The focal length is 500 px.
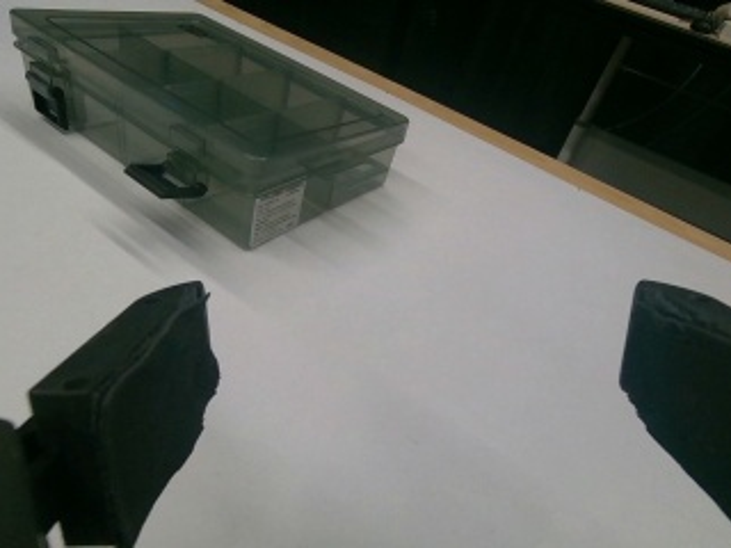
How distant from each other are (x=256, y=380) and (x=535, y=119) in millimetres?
1733

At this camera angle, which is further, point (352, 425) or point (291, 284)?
point (291, 284)

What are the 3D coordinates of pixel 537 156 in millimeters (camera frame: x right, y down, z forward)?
(177, -121, 506)

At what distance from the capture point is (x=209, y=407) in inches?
6.88

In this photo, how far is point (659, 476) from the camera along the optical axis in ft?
0.651

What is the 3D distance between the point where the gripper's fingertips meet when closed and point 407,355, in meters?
0.110

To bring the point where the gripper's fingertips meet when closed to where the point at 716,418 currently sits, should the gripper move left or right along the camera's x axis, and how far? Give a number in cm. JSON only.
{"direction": "right", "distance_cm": 4.1}

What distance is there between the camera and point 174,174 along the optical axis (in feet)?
0.776

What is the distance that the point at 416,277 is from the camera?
0.263 meters

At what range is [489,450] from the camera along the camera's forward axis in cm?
18.8

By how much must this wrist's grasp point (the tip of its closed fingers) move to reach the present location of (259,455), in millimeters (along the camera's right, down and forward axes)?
(-46, 54, 53)

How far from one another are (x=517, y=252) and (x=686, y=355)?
239 mm

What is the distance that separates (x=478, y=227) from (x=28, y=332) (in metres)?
0.246

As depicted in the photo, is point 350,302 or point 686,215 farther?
point 686,215

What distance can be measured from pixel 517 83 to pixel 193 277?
1732mm

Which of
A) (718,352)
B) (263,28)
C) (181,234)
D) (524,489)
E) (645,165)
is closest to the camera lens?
(718,352)

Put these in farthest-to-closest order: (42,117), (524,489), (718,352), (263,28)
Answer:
(263,28), (42,117), (524,489), (718,352)

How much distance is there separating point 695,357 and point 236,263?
199 millimetres

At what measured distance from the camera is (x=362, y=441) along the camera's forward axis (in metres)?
0.179

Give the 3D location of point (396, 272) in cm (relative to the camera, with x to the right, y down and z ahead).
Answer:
(1.6, -0.1, 26.2)

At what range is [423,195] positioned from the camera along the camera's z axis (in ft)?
1.110

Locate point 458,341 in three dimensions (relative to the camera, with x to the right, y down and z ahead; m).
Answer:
(0.043, 0.032, 0.233)

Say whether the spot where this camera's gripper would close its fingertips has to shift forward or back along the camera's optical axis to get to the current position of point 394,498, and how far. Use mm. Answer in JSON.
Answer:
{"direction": "forward", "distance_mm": 53}

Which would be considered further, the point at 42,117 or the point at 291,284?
the point at 42,117

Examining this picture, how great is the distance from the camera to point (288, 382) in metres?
0.191

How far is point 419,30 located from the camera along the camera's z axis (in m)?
1.528

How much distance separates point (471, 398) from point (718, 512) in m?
0.104
